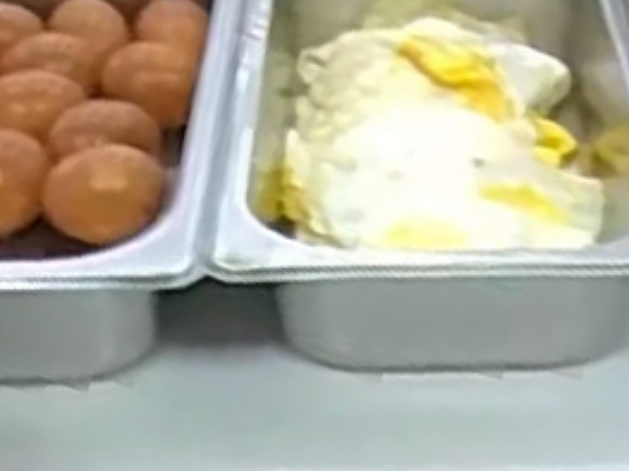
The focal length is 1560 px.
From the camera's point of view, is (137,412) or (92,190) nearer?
(137,412)

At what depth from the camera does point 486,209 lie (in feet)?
2.07

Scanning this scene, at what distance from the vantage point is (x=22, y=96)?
0.71 m

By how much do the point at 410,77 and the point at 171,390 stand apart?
20.3 cm

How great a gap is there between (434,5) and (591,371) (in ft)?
0.94

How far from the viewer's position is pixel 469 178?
2.109 ft

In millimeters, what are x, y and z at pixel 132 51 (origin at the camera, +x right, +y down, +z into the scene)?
(-83, -85, 735)

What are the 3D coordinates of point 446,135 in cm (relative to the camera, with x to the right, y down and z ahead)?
(5.6, -4.3, 66.8)

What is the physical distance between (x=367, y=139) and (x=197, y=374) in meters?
0.14

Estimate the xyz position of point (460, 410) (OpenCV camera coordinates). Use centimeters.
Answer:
(5.3, 6.4, 56.7)

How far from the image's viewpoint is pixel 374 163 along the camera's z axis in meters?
0.66

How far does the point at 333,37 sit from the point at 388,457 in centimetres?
30.0

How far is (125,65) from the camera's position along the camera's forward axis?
72.9 centimetres

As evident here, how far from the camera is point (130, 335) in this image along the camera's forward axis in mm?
581

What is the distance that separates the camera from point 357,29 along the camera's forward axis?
78.4 centimetres

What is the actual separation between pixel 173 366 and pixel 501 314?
0.12 m

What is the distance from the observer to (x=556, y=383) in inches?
22.56

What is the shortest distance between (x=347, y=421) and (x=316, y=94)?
22.3cm

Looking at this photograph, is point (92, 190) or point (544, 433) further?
point (92, 190)

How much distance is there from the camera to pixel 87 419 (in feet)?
1.90

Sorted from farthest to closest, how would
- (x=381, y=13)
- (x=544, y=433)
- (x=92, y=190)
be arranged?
(x=381, y=13), (x=92, y=190), (x=544, y=433)

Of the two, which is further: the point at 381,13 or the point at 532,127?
the point at 381,13

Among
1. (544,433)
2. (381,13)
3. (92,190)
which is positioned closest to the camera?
(544,433)
